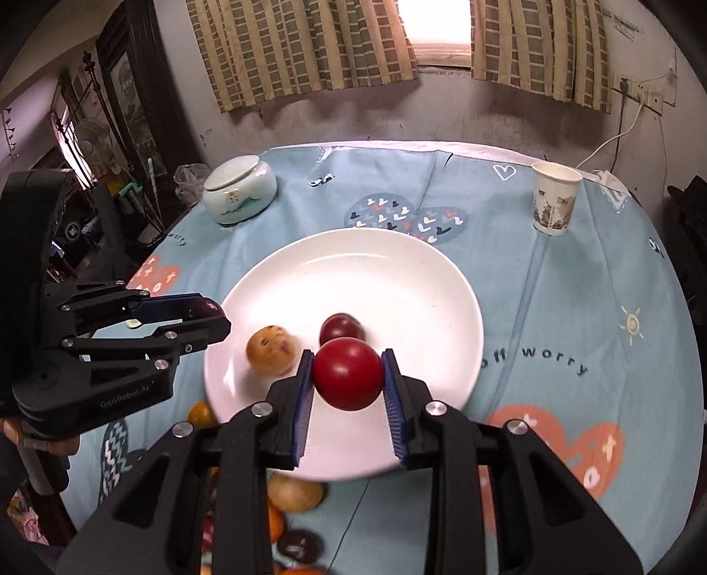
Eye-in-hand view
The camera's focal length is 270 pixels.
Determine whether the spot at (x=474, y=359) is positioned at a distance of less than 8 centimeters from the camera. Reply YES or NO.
NO
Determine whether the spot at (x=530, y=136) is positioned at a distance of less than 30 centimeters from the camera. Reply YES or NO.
NO
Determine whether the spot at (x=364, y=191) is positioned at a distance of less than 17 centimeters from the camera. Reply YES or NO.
NO
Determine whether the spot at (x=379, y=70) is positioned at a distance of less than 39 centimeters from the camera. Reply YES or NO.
NO
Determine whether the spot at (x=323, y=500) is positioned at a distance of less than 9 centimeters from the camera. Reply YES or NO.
NO
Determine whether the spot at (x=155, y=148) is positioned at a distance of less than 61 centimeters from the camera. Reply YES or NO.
NO
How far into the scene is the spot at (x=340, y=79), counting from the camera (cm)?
Close to 67 centimeters.
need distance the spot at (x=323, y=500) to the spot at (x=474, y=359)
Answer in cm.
Around 16 centimeters, point to point.
